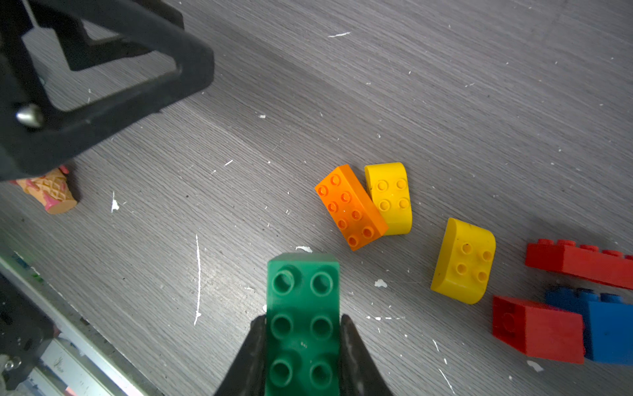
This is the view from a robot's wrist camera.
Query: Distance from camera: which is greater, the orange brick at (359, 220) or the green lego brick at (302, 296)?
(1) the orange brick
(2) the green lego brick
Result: 1
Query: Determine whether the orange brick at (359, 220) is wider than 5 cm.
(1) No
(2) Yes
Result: 1
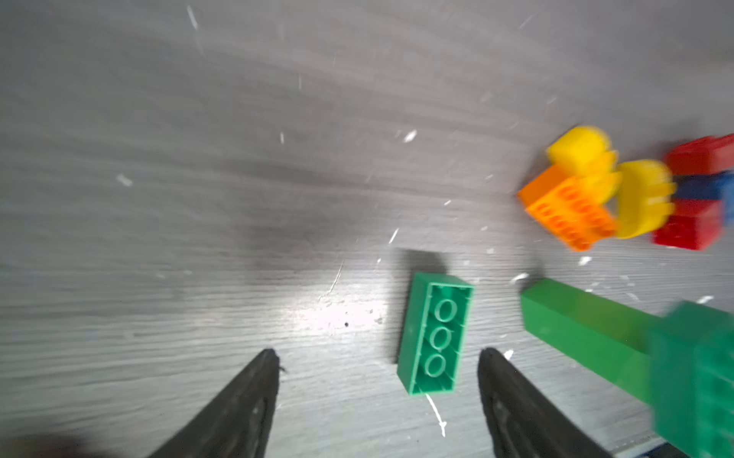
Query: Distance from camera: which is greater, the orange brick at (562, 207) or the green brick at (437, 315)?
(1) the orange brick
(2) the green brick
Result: 1
